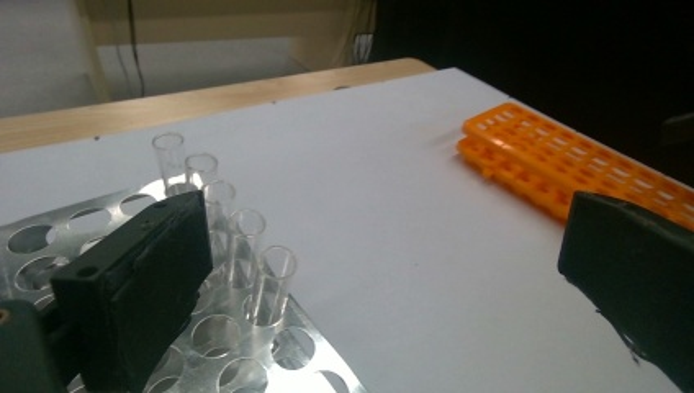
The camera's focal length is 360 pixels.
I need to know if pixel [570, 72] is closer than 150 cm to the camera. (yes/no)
yes
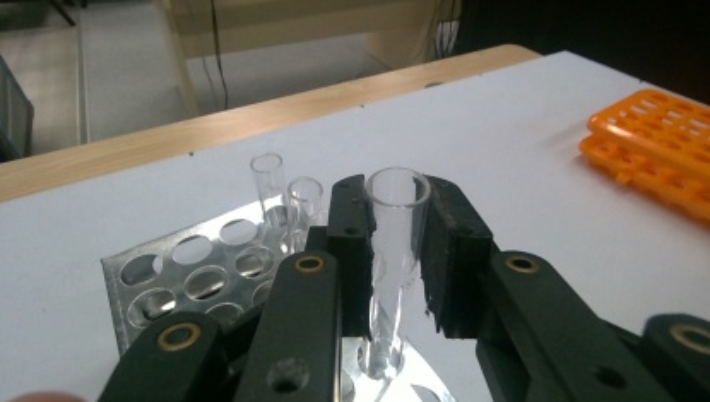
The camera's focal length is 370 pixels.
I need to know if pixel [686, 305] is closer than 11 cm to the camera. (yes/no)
no
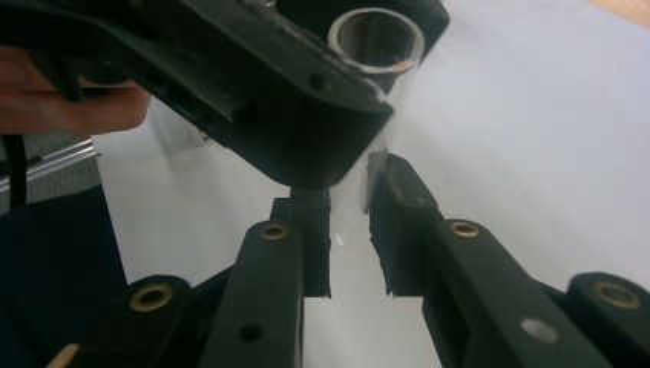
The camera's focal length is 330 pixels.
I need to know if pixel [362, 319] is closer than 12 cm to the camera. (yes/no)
no
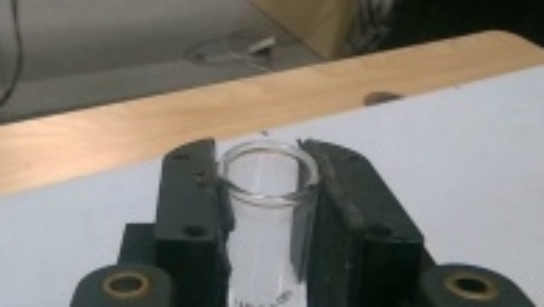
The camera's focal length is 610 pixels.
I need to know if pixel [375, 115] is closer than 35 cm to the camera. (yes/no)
no
